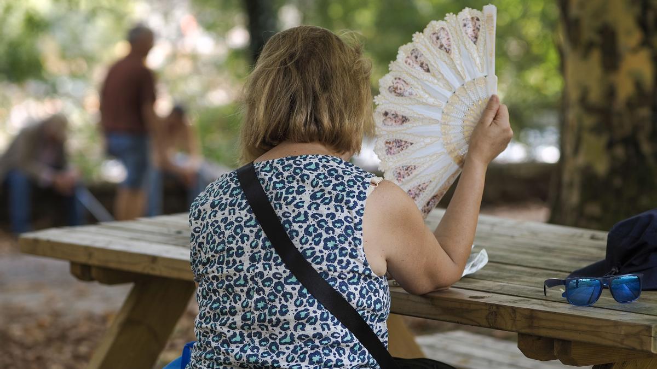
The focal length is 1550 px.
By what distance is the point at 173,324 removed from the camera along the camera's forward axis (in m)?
5.73

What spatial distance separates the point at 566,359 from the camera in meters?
3.19

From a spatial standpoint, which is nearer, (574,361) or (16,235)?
(574,361)

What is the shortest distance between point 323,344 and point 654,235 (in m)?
0.88

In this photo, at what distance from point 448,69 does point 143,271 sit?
1.37m

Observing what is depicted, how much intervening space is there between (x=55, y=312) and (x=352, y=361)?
23.3ft

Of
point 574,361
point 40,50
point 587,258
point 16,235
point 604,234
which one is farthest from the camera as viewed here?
point 40,50

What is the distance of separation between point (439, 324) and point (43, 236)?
510 centimetres

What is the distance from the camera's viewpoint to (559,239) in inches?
203

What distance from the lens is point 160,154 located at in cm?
1420

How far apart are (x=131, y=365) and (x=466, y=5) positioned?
13.5 m

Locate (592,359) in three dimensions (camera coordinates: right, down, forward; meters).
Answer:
(0.55, 0.36, 3.21)

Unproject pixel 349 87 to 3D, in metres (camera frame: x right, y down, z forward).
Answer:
(0.05, -0.22, 3.43)

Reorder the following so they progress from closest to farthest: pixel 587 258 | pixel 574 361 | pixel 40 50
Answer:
1. pixel 574 361
2. pixel 587 258
3. pixel 40 50

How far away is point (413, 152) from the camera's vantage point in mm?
3986

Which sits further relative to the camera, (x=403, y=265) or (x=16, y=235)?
(x=16, y=235)

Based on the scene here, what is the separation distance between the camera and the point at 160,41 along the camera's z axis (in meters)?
27.5

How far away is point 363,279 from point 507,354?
3.89 meters

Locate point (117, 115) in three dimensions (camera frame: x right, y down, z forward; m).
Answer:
(-1.77, -0.58, 13.05)

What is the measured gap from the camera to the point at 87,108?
25.7m

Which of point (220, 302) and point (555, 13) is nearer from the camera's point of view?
point (220, 302)

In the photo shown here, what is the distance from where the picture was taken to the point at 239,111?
381 centimetres

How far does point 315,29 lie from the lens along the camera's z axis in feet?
11.7
